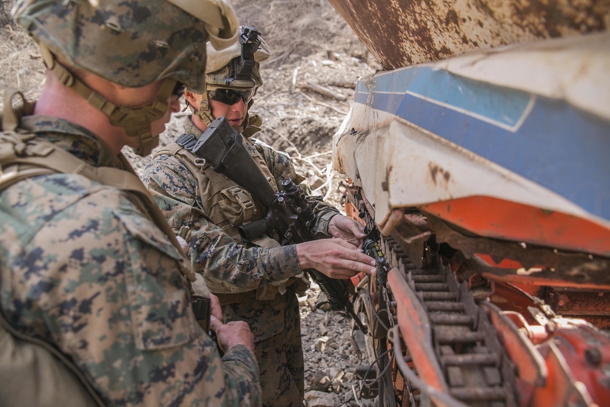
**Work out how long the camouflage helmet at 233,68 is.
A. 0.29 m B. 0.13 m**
A

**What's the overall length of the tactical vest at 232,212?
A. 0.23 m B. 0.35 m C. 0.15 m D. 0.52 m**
D

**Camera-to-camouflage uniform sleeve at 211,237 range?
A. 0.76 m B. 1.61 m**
B

